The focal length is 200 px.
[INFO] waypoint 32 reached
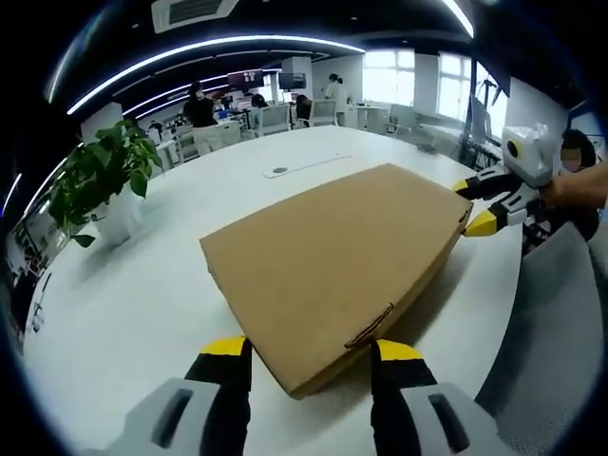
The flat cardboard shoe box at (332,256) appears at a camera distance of 137 mm.
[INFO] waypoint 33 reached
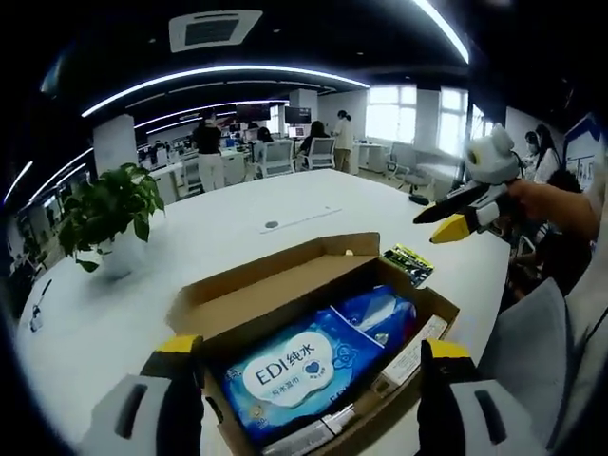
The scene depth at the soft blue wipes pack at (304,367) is 191 mm.
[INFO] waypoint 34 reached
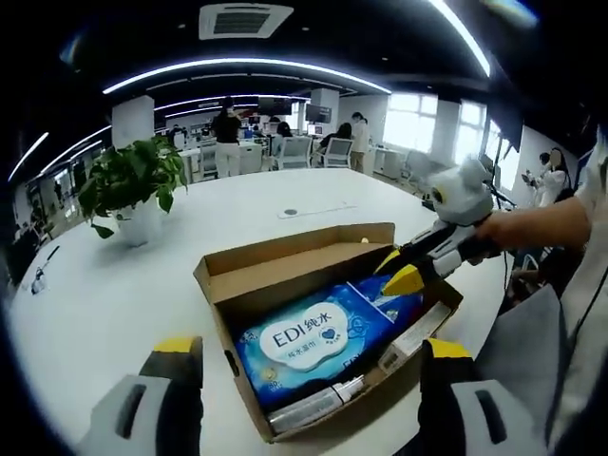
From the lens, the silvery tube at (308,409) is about 156 mm away.
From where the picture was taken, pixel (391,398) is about 186 mm away.
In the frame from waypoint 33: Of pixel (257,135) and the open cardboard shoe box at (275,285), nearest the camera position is the open cardboard shoe box at (275,285).
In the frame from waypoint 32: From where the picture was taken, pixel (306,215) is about 176 mm away.
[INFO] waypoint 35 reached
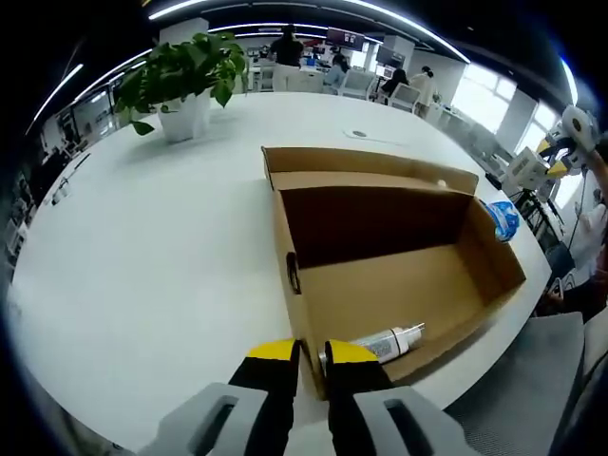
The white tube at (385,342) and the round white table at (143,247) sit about 314 mm from each other.
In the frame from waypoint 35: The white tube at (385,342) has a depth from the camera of 152 mm.
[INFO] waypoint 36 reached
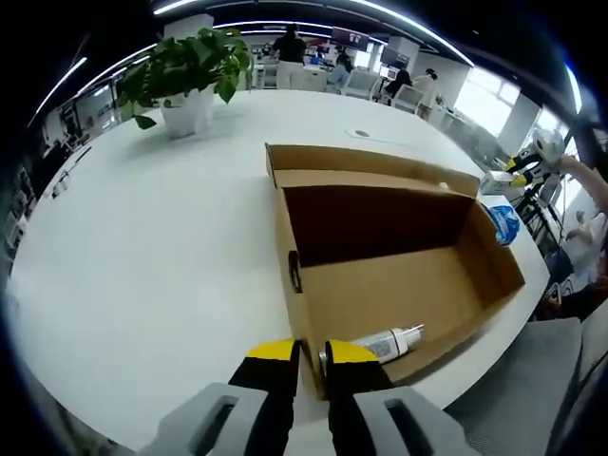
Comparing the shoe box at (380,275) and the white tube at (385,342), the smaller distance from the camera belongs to the white tube.
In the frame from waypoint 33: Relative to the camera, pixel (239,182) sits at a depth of 2843 mm.
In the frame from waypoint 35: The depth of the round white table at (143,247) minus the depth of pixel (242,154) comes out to -146 mm.
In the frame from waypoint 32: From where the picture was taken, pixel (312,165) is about 543 mm away.
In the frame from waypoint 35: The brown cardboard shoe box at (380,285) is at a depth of 218 mm.
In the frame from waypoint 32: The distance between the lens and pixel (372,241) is 147 mm.
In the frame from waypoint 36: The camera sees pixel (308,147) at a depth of 282 mm.
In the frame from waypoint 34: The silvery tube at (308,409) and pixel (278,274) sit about 171 mm from each other.
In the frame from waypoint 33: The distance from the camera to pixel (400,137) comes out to 3988 mm.
